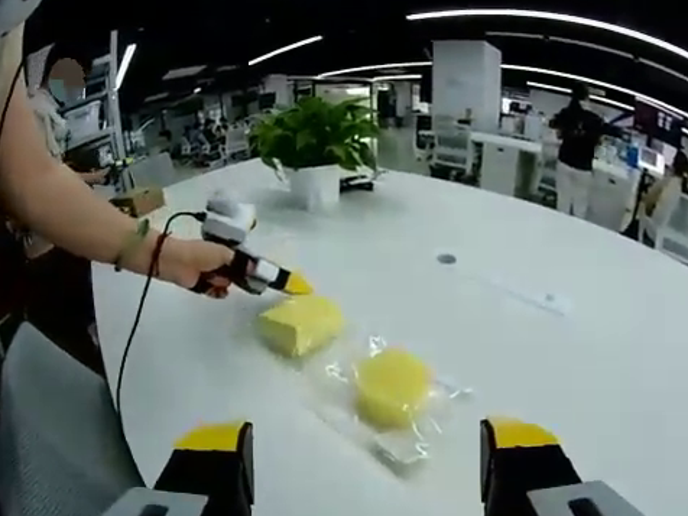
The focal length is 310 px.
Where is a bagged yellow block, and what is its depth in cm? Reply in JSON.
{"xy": [301, 324], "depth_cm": 37.5}
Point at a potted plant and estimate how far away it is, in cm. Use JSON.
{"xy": [317, 138], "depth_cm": 70.6}
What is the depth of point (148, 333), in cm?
41.6
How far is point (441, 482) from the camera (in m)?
0.239
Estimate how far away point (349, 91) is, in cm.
505.9
